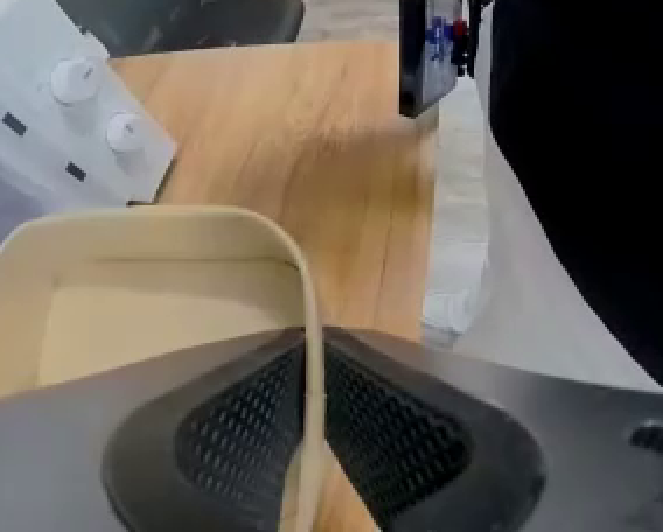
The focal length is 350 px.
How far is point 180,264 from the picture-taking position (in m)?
0.151

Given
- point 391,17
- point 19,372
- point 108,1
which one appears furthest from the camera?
point 391,17

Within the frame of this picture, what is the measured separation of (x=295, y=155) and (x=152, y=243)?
24.7cm

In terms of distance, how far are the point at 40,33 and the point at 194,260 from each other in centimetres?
23.6

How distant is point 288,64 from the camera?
15.84 inches

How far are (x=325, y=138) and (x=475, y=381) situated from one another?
323mm

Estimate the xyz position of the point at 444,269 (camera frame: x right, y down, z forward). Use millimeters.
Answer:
(325, 18, 1023)

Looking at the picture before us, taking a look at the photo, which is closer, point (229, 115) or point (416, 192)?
point (416, 192)

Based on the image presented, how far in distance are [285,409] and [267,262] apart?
66mm

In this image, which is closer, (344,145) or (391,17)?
(344,145)

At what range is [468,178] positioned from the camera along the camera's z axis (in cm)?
107.4

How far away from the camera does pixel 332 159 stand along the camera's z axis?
0.349 meters

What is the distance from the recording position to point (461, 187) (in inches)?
42.24

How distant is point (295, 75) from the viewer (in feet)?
1.289

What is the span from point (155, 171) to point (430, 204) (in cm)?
29.2

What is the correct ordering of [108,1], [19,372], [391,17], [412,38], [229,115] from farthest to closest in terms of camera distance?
[391,17] > [108,1] > [229,115] > [412,38] > [19,372]

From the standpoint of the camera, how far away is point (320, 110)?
14.53 inches

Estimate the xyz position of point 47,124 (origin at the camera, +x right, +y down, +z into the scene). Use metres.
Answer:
(-0.235, -0.103, 0.224)

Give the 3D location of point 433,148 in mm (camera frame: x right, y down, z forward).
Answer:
(103, -113, 331)

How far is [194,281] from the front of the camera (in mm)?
151

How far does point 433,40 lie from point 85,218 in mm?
282

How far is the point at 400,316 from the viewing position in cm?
29.6
